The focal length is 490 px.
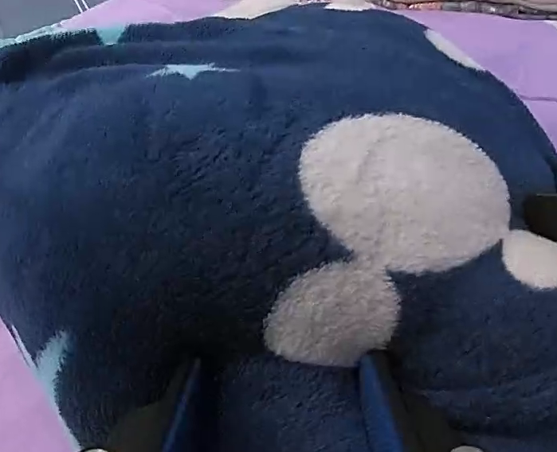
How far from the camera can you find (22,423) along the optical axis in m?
0.160

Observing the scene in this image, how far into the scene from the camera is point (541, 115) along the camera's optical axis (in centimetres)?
26.0

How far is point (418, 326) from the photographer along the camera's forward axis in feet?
0.367

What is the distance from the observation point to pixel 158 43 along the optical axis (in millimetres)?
198

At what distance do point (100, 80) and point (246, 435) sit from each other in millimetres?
128

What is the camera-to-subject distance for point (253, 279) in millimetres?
113

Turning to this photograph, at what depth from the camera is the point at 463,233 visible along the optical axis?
12.2 centimetres

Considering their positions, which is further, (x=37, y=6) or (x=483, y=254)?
(x=37, y=6)

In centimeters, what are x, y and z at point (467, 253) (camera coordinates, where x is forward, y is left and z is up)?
(12.0, -4.9, -0.7)

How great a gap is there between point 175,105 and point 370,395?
9.4 cm

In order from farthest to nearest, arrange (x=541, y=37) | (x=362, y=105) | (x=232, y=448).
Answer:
(x=541, y=37)
(x=362, y=105)
(x=232, y=448)

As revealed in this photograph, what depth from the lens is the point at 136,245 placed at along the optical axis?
0.375 feet

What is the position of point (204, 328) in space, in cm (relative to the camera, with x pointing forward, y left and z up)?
(11.2, 1.7, -2.4)

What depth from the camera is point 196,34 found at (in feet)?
0.668

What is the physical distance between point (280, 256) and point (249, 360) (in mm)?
25

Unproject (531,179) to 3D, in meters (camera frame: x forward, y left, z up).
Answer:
(0.153, -0.087, 0.017)

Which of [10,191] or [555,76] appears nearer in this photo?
[10,191]

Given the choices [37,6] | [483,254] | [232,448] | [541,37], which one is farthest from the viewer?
[37,6]

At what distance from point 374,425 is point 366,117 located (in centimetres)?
8.5

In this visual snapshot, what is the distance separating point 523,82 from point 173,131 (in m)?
0.257

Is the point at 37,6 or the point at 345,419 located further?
the point at 37,6

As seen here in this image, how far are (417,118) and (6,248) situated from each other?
128 mm

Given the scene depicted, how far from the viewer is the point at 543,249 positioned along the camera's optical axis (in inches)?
4.96
